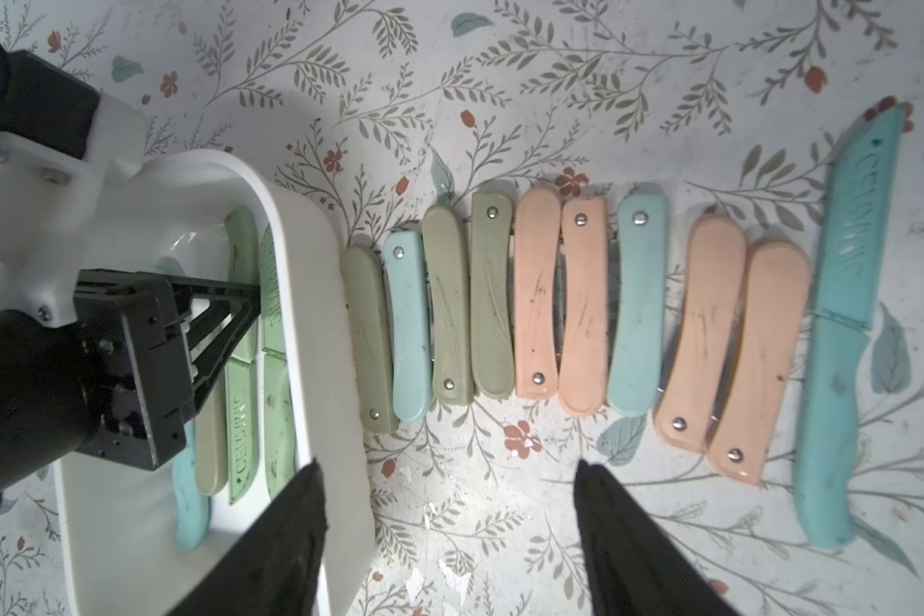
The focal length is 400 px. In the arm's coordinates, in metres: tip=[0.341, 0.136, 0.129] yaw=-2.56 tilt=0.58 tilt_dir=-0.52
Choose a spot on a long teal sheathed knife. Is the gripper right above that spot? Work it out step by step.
Long teal sheathed knife: pixel (850, 252)
Spot straight below the gripper: (521, 378)
Offset right in the picture ≈ 0.137 m
Offset up in the picture ≈ 0.059 m
Picture right, in the arm's axes = (cos(yaw), sin(yaw)) = (cos(-2.56), sin(-2.56)) = (-0.836, -0.549)
Picture up, in the arm's axes = (-sin(yaw), cos(yaw)) = (0.549, -0.836)
Move = offset right × picture right + offset up × picture up = 0.137 × (-0.836, -0.549) + 0.059 × (0.549, -0.836) = (-0.082, -0.125) m
New position = tip + move = (0.341, 0.136) + (-0.082, -0.125) = (0.259, 0.011) m
Length of the move = √((-0.082)² + (-0.125)²) = 0.149 m
Lined up (within 0.02 m)? 0.149 ≥ 0.02, so no
